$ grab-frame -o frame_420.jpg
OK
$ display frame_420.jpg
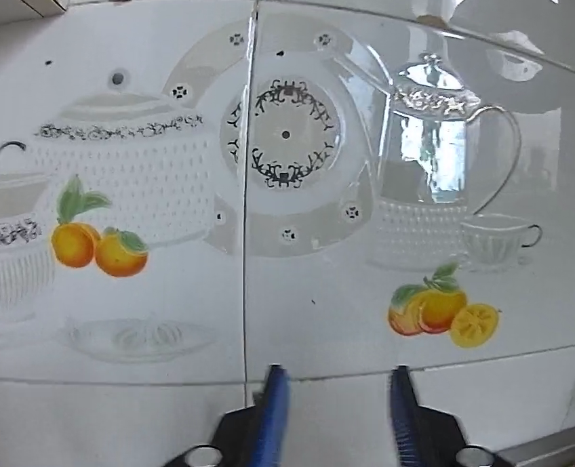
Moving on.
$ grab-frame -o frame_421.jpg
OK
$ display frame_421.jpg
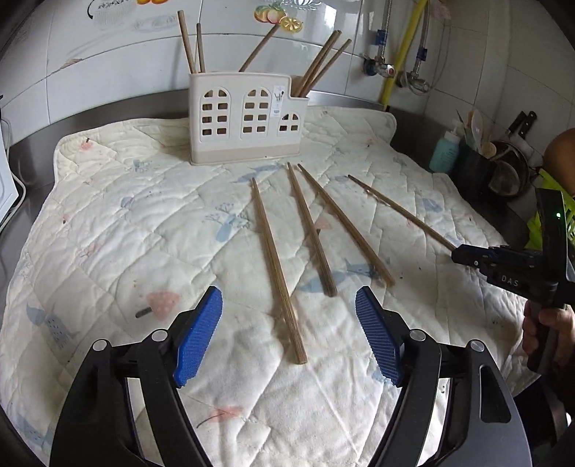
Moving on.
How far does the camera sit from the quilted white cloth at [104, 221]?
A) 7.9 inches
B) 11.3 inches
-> A
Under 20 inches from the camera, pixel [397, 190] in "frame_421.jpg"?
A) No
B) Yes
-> B
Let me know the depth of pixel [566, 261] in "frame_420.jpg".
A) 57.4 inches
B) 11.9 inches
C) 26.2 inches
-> B
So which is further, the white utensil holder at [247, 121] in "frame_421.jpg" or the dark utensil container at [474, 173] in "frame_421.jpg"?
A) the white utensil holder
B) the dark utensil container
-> B
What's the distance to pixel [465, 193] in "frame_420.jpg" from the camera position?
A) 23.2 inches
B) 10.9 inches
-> B
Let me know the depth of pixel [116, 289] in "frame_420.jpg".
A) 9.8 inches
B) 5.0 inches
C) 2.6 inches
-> A
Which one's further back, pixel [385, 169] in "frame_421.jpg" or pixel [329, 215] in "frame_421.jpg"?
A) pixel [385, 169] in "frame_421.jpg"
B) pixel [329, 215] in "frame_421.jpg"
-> A
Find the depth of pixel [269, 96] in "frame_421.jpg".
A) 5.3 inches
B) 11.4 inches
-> B
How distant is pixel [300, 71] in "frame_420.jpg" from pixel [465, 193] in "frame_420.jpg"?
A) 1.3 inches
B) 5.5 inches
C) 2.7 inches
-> B
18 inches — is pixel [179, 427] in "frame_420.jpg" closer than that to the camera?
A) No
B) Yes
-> B
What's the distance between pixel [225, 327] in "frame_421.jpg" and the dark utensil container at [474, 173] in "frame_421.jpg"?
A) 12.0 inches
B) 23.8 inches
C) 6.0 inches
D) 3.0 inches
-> B
